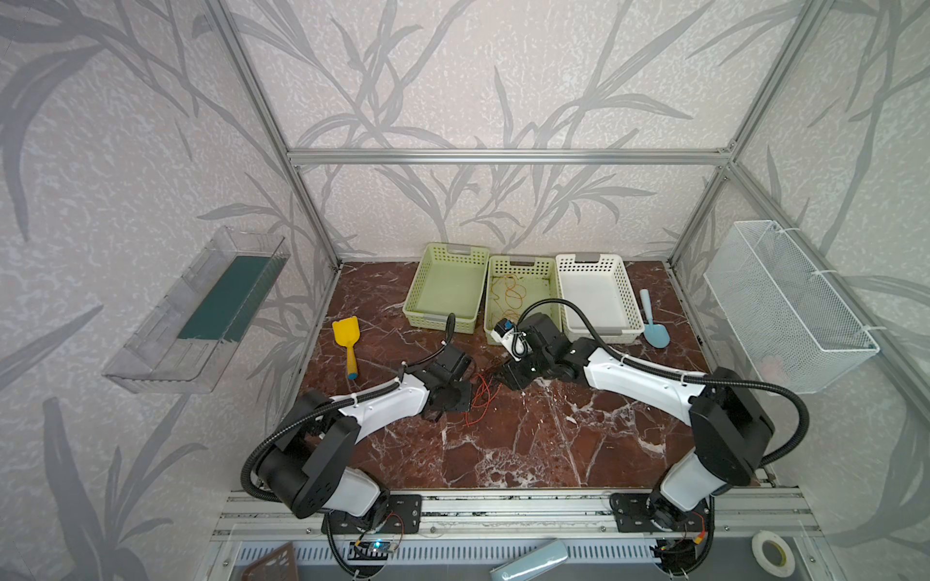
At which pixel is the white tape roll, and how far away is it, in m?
(762, 536), 0.722 m
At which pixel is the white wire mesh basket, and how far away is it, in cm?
(800, 330), 63.4 cm
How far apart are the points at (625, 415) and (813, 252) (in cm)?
53.6
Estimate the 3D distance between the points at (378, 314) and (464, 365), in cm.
46.6
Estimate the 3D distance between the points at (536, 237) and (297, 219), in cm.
74.9
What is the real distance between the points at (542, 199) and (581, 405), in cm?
61.5
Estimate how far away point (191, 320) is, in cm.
67.7
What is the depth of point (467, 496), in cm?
78.8
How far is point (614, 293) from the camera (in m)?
1.142
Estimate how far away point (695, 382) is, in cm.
48.7
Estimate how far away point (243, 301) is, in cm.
65.0
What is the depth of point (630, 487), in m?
0.792
